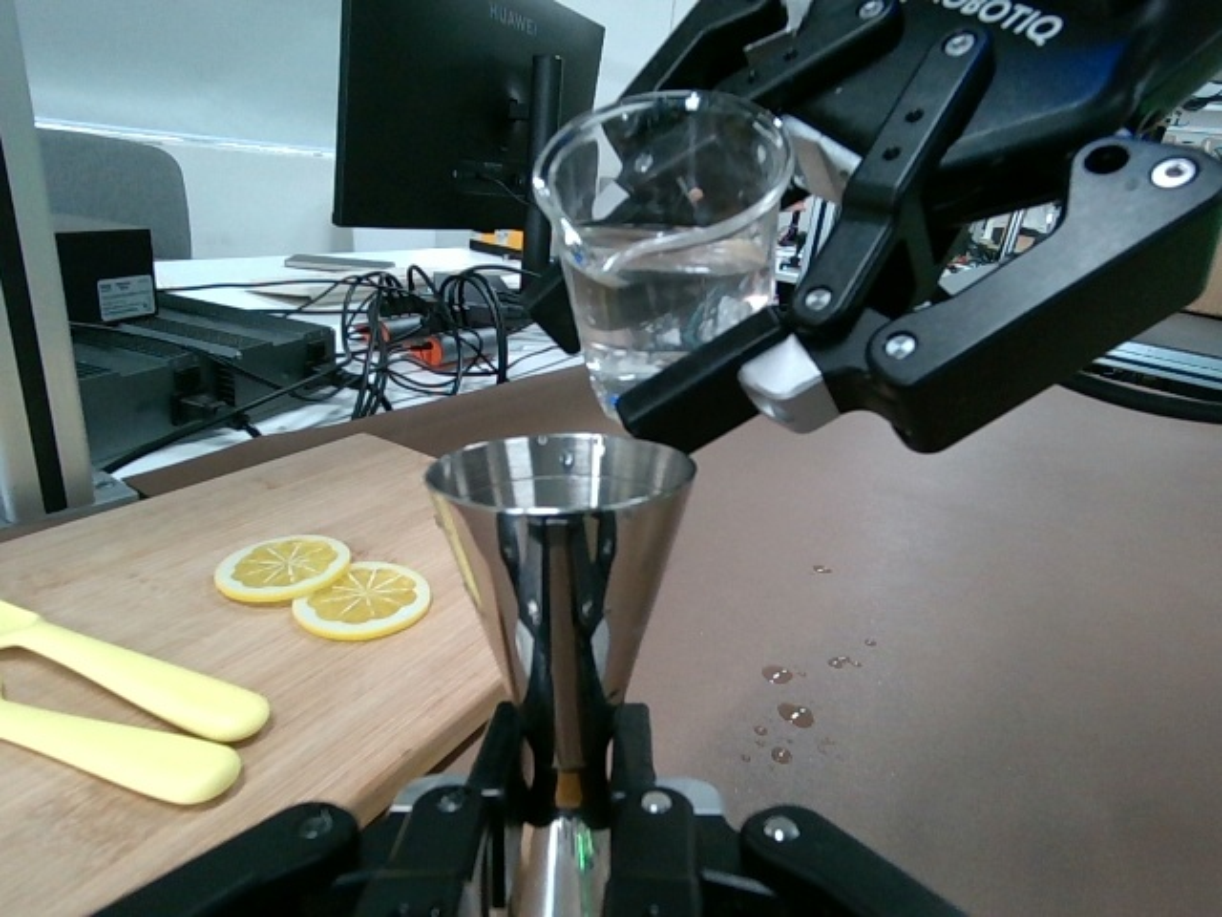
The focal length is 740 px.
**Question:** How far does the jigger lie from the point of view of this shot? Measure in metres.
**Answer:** Somewhere near 0.106 m.

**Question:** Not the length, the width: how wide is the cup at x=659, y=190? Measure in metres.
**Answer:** Looks like 0.047 m.

